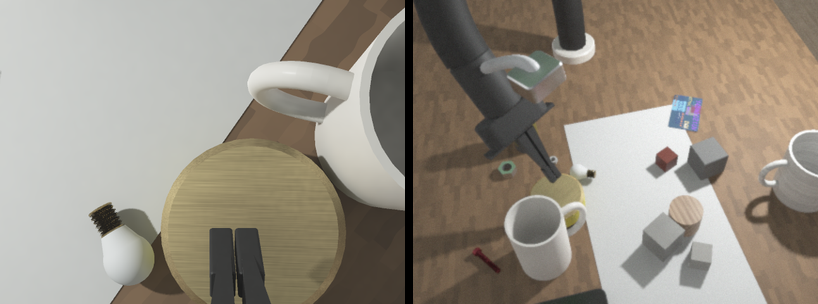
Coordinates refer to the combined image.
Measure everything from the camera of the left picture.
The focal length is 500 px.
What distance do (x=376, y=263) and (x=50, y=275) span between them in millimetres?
171

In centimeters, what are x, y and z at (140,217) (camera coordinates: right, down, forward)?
(-3.3, 3.5, 26.7)

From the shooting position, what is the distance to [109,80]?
274 millimetres

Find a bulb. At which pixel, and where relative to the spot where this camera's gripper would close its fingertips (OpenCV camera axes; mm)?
(122, 248), offset (-51, 13, 49)

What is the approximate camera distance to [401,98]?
255 millimetres

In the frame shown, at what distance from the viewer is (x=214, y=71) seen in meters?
0.27

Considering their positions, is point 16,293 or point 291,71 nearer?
point 291,71

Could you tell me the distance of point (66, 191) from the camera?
27.1 centimetres

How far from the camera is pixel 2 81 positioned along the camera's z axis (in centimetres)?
28.0

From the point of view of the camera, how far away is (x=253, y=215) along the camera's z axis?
0.23 m

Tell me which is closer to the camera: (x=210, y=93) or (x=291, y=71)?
(x=291, y=71)

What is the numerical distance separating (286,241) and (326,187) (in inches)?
1.19

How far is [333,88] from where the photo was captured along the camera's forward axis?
172 millimetres

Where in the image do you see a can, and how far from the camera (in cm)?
[262, 202], 22.7 cm

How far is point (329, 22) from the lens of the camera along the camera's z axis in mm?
266

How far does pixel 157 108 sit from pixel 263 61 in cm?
6.2

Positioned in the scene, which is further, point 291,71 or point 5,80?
point 5,80

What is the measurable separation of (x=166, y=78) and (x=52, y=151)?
0.07m

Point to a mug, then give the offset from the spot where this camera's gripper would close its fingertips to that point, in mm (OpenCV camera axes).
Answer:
(399, 111), offset (88, -54, 61)

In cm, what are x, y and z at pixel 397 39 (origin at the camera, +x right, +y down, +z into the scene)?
(7.6, -4.4, 19.5)
